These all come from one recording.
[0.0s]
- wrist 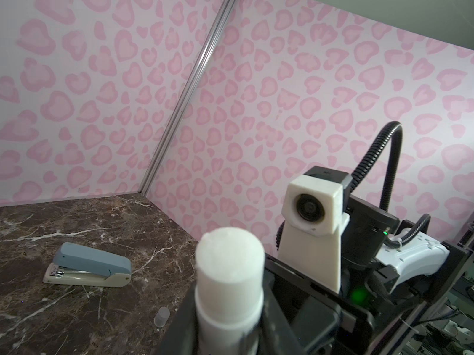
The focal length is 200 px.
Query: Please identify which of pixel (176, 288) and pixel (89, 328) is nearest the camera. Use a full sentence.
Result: The nearer to the camera, of pixel (176, 288) and pixel (89, 328), is pixel (89, 328).
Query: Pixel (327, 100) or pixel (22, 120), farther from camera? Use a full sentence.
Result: Between pixel (327, 100) and pixel (22, 120), the object deeper in the scene is pixel (327, 100).
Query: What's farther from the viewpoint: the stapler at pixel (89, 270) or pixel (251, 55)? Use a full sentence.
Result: Of the stapler at pixel (89, 270) and pixel (251, 55), the more distant from the viewpoint is pixel (251, 55).
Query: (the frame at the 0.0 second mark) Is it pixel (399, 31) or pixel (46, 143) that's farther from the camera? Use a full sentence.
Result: Of pixel (399, 31) and pixel (46, 143), the camera is farther from pixel (399, 31).
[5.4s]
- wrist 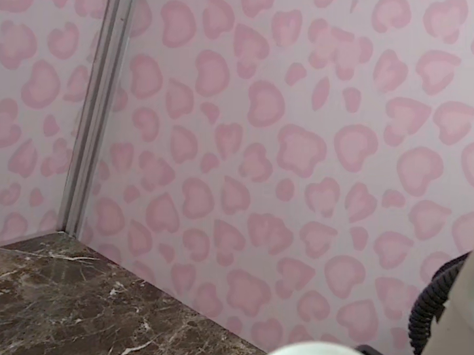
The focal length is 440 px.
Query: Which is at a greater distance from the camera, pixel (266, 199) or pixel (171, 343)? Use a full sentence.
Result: Of pixel (266, 199) and pixel (171, 343), the camera is farther from pixel (266, 199).
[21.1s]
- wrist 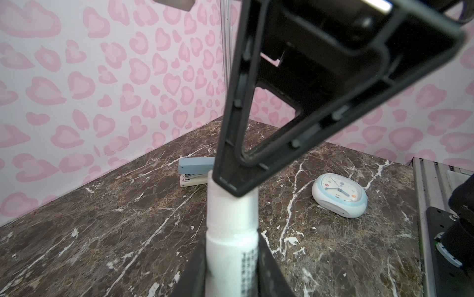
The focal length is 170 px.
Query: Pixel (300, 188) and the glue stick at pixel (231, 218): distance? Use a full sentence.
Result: The segment joining pixel (300, 188) and the glue stick at pixel (231, 218) has a length of 15.7 inches.
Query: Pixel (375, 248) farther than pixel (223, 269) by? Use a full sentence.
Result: The offset in depth of pixel (375, 248) relative to pixel (223, 269) is 9.5 inches.
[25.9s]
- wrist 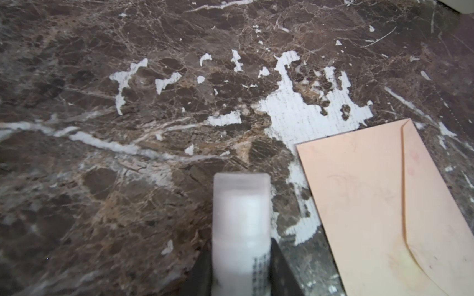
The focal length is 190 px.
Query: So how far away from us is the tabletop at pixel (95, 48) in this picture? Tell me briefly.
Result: The tabletop at pixel (95, 48) sits 5.1 inches from the camera.
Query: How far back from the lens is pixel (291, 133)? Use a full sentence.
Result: From where the picture was taken, pixel (291, 133) is about 5.3 inches away.
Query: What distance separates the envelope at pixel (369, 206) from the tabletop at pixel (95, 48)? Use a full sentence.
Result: The envelope at pixel (369, 206) and the tabletop at pixel (95, 48) are 8.5 inches apart.
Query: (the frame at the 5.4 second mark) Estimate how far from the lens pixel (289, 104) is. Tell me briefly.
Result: The photo places pixel (289, 104) at a depth of 29.4 inches.
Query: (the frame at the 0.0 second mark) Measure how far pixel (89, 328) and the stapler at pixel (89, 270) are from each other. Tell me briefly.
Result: Straight-line distance, pixel (89, 328) to the stapler at pixel (89, 270): 3.8 inches.
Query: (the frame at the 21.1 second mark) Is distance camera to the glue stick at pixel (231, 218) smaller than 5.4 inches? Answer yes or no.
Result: yes
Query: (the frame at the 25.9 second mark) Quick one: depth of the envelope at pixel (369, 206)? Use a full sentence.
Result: Measured from the camera, the envelope at pixel (369, 206) is 5.0 inches away.
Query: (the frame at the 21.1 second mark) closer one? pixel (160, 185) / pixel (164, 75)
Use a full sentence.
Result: Looking at pixel (160, 185) and pixel (164, 75), the camera sits closer to pixel (160, 185).
